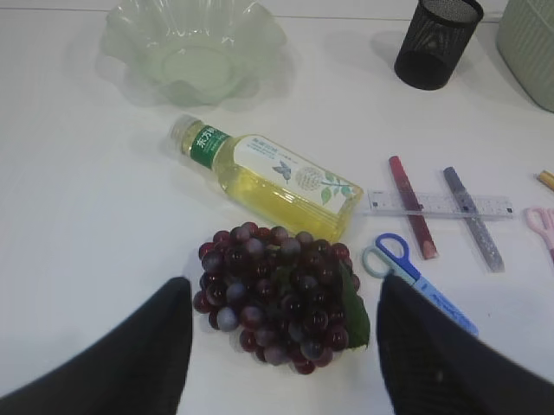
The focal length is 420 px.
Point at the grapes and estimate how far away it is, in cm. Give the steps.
Pixel: (277, 294)
Opposite edges: (200, 279), (367, 317)
Apparent size = sqrt((367 - 200)^2 + (317 - 279)^2) = 171 px
Real size: about 14.0 cm
Distance from the camera = focal length * real size / apparent size = 420 * 14.0 / 171 = 34.4 cm
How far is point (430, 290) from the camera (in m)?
0.406
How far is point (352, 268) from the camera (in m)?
0.401
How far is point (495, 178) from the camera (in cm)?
51.2
